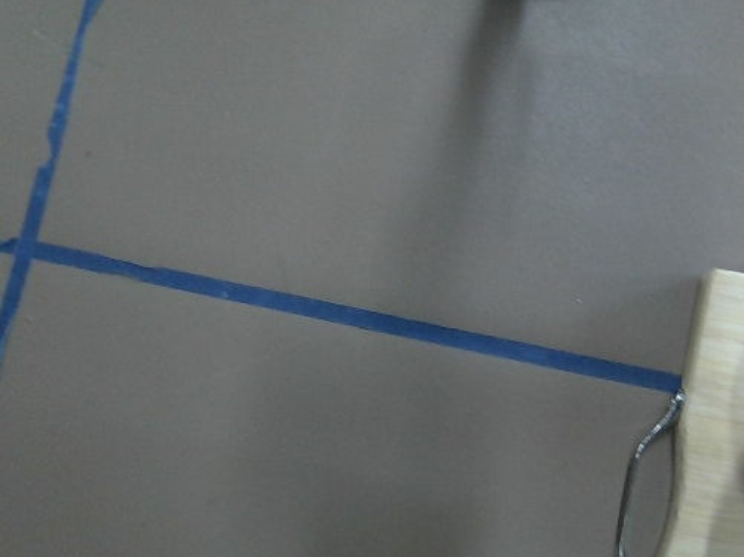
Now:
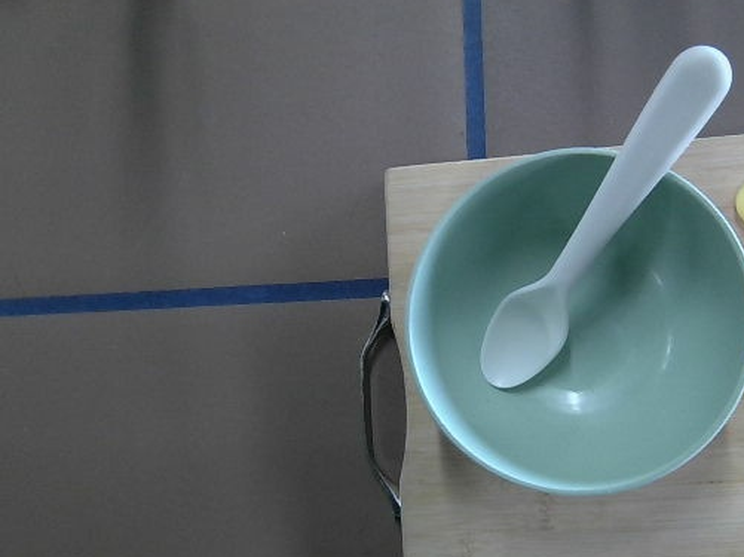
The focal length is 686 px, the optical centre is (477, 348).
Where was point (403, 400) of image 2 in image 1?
[663, 502]
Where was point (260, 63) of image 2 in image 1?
[594, 121]
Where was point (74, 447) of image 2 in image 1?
[306, 462]
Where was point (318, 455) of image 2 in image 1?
[562, 535]
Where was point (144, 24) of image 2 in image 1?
[481, 47]
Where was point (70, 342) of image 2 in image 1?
[327, 352]
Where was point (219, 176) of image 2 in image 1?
[524, 224]
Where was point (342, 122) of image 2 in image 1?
[665, 205]
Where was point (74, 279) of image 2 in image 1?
[347, 289]
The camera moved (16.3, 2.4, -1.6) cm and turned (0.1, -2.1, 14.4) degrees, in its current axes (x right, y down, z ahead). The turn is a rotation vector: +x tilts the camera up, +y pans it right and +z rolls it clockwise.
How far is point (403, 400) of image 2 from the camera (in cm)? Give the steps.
Match in image 1: (663, 502)
Lens distortion: small
With the camera's turn undone = (663, 502) rotated by (-0.1, 2.1, -14.4) degrees = (723, 450)
Disparity in x = 723 − 403 = 320 px
Pixels from centre = 723 − 477 = 246 px
Depth = (focal length × move right − pixels from centre × move ahead) / disparity = (686 × 16.3 − 246 × (-1.6)) / 320 = (11181.8 − (-393.6)) / 320 = 11575.4 / 320 = 36.2 cm
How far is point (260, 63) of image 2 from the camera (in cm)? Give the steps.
Match in image 1: (594, 121)
Lens distortion: small
With the camera's turn undone = (594, 121) rotated by (-0.1, 2.1, -14.4) degrees = (559, 96)
Disparity in x = 559 − 260 = 299 px
Pixels from centre = 559 − 477 = 82 px
Depth = (focal length × move right − pixels from centre × move ahead) / disparity = (686 × 16.3 − 82 × (-1.6)) / 299 = (11181.8 − (-131.2)) / 299 = 11313 / 299 = 37.8 cm
